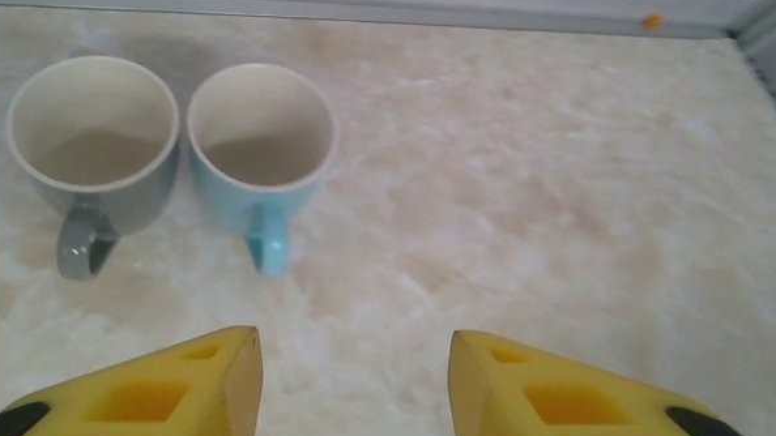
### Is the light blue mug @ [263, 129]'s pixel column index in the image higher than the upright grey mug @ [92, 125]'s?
yes

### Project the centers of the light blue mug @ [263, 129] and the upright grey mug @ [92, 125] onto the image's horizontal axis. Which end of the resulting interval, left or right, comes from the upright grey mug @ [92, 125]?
left

